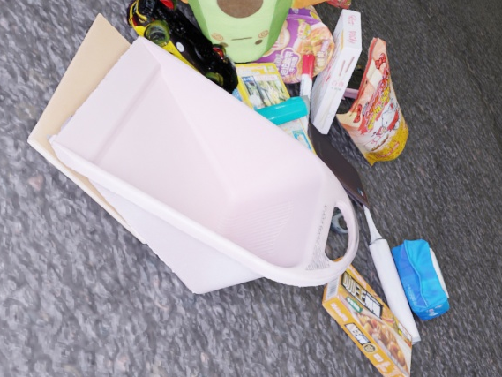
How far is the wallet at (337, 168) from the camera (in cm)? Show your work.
Edges: (308, 127), (368, 202)
True size: about 13.0 cm
Size in pixels = sqrt((368 - 308)^2 + (202 - 127)^2) = 96 px
Focal length: about 810 px
Distance = focal length * true size / size in pixels = 810 * 13.0 / 96 = 109.7 cm
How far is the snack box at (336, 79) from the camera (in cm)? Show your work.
Edges: (358, 12), (315, 127)
True size: about 16.7 cm
Size in pixels = sqrt((358 - 315)^2 + (127 - 12)^2) = 123 px
Distance = focal length * true size / size in pixels = 810 * 16.7 / 123 = 110.0 cm
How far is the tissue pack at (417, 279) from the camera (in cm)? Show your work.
Edges: (407, 240), (434, 318)
True size: about 11.1 cm
Size in pixels = sqrt((434 - 407)^2 + (318 - 240)^2) = 83 px
Distance = focal length * true size / size in pixels = 810 * 11.1 / 83 = 108.3 cm
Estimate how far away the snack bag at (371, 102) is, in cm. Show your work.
Edges: (370, 42), (399, 155)
True size: about 16.7 cm
Size in pixels = sqrt((399 - 370)^2 + (155 - 42)^2) = 117 px
Distance = focal length * true size / size in pixels = 810 * 16.7 / 117 = 115.6 cm
